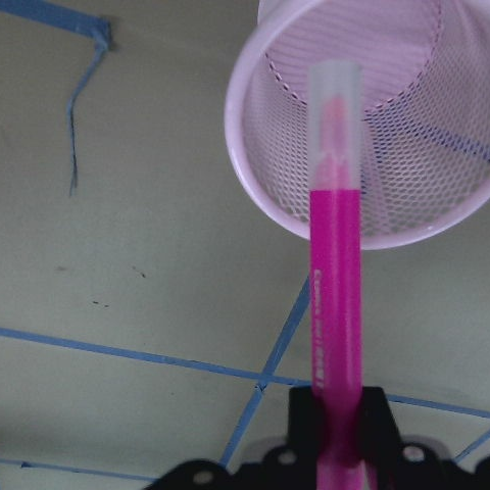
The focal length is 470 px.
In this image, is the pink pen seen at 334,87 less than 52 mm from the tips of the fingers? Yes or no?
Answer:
no
